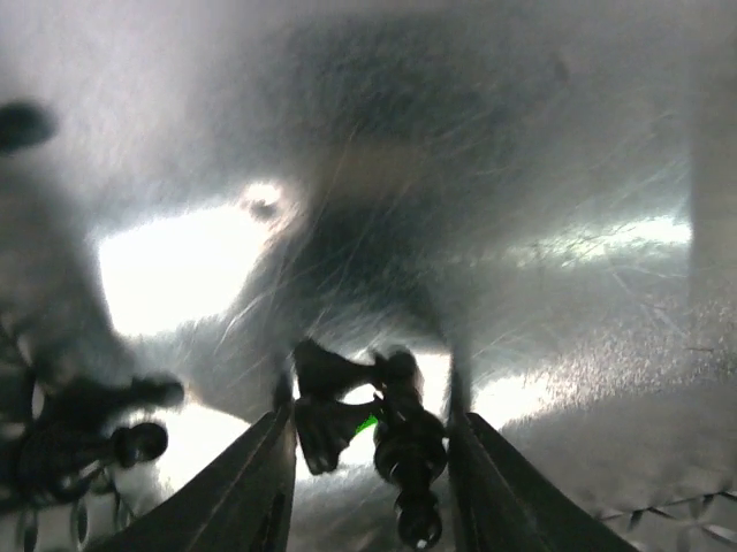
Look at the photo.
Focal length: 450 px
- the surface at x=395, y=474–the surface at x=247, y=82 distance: 0.08 m
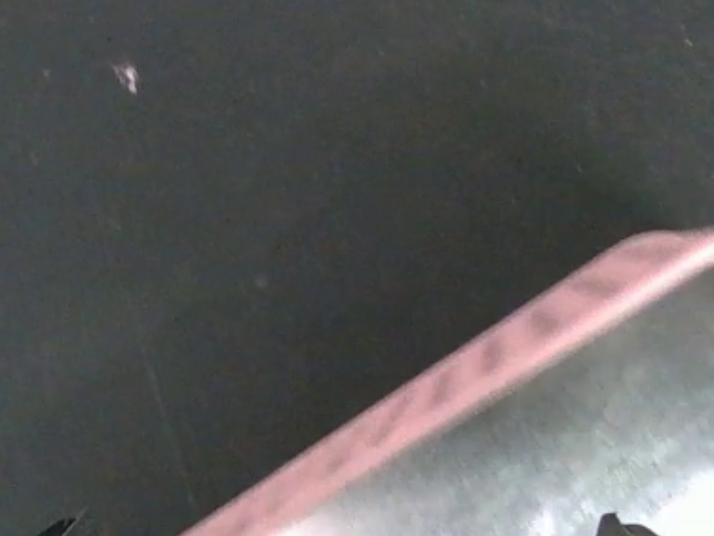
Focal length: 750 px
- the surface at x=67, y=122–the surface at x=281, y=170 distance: 0.05 m
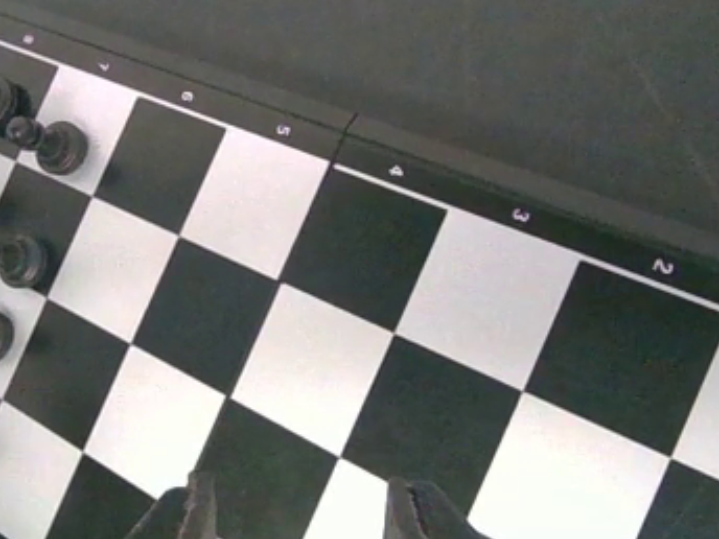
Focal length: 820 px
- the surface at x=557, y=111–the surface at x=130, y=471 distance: 0.14 m
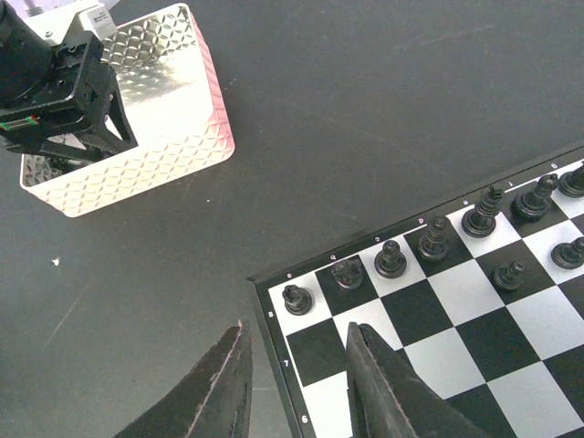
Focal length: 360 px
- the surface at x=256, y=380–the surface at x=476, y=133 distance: 0.24 m
